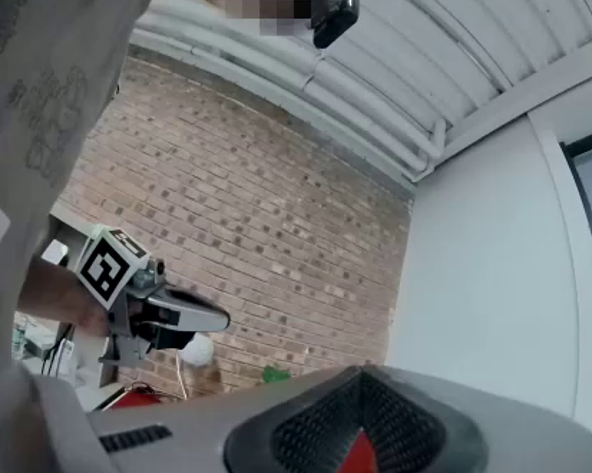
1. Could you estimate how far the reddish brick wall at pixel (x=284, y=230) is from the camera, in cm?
It's about 126.3cm away.
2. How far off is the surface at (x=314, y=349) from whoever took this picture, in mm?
1090mm from the camera.
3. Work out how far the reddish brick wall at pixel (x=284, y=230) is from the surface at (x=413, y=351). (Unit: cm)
About 102.0cm apart.
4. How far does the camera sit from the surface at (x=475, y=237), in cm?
I'd say 91.7cm.
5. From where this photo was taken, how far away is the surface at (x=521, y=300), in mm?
Maybe 543mm.
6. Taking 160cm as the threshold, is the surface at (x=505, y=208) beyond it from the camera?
no
